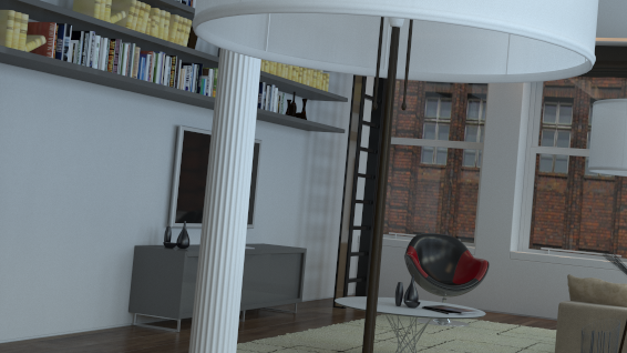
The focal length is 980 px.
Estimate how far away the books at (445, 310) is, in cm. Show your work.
Edges: (422, 307), (473, 311)
True size ≈ 33.6 cm
Apparent size = √((473 - 422)² + (311 - 307)²) = 51 px
Depth = focal length · true size / apparent size = 980 · 33.6 / 51 = 645.6 cm
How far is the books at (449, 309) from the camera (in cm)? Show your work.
Edges: (422, 307), (476, 311)
True size ≈ 36.2 cm
Apparent size = √((476 - 422)² + (311 - 307)²) = 54 px
Depth = focal length · true size / apparent size = 980 · 36.2 / 54 = 657.0 cm
